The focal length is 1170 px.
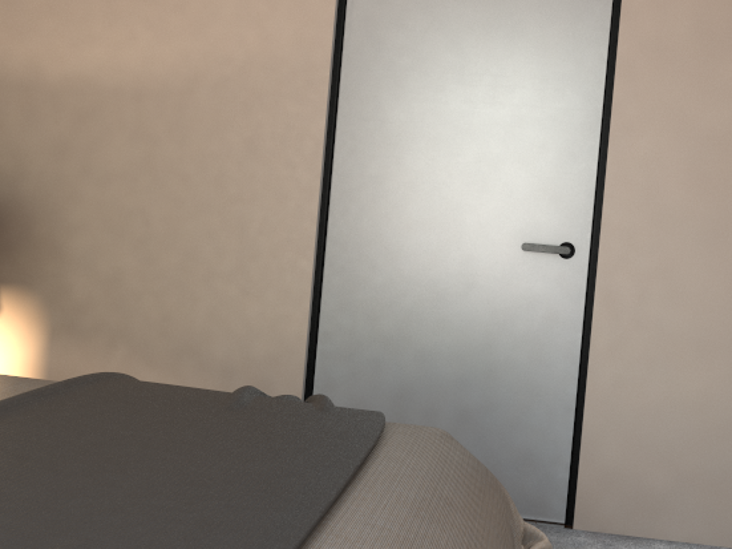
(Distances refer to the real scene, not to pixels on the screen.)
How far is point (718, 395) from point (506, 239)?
0.90 metres

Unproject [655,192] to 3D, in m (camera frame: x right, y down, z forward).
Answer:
(1.00, -0.28, 3.98)

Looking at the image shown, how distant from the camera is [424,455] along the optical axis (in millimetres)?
2169

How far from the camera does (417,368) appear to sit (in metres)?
4.19

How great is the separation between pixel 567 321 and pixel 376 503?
248cm

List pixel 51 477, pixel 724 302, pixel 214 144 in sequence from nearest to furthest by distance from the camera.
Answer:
pixel 51 477, pixel 724 302, pixel 214 144

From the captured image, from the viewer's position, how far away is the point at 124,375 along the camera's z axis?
249 centimetres

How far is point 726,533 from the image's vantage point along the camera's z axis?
3977 mm

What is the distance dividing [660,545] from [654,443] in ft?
1.12

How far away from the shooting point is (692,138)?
13.0 feet

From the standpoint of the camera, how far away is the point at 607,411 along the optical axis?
403 centimetres

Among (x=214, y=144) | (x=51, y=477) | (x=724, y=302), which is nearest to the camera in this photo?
(x=51, y=477)

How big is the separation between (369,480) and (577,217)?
94.7 inches

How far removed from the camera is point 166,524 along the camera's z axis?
1.38 m

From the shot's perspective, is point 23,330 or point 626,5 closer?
point 626,5

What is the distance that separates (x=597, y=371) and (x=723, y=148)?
2.88 feet

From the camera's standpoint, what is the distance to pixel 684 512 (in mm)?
3995

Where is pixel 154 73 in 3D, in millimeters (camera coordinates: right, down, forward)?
(-763, -728, 4258)

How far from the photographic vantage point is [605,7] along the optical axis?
4.04 m

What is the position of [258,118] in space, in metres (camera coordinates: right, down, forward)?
(-0.38, -0.56, 4.20)

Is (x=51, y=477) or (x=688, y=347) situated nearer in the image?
(x=51, y=477)

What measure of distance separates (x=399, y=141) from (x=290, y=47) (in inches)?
20.2
